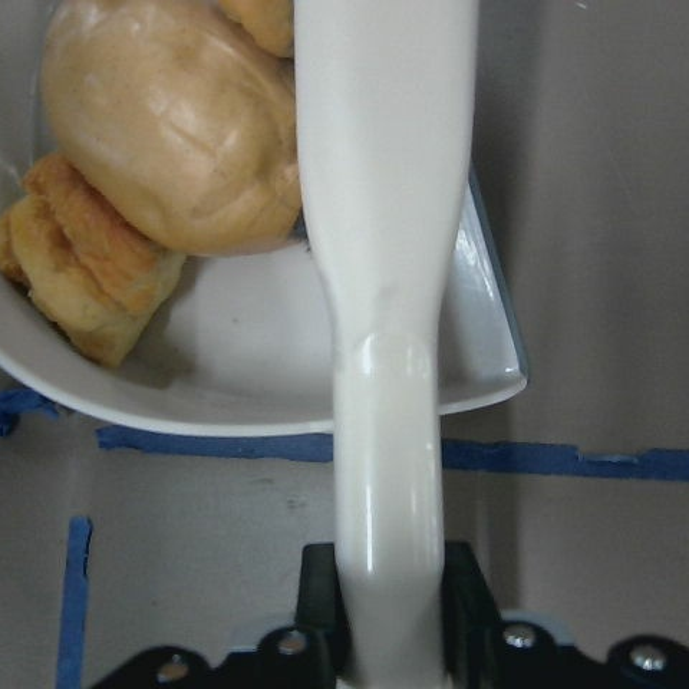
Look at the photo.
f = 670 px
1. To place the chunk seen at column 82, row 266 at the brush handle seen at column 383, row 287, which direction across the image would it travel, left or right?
Right.
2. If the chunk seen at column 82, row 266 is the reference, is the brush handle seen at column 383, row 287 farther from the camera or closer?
Closer.
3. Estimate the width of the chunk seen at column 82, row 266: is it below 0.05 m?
Yep.
